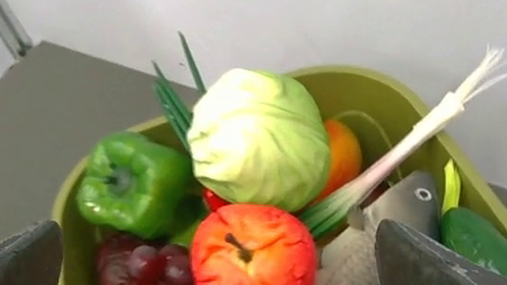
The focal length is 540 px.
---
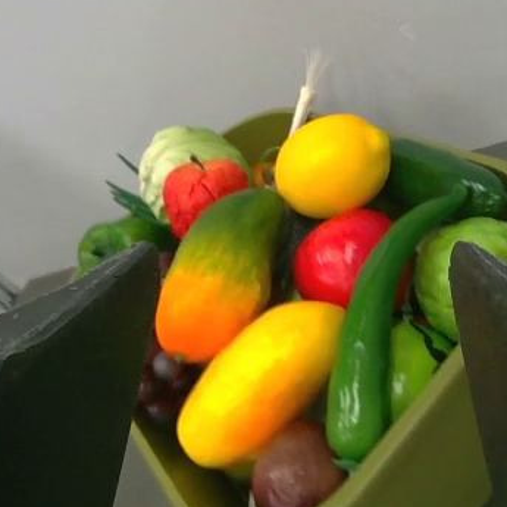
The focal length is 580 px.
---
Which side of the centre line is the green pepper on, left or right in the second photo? right
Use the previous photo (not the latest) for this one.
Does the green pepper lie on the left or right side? left
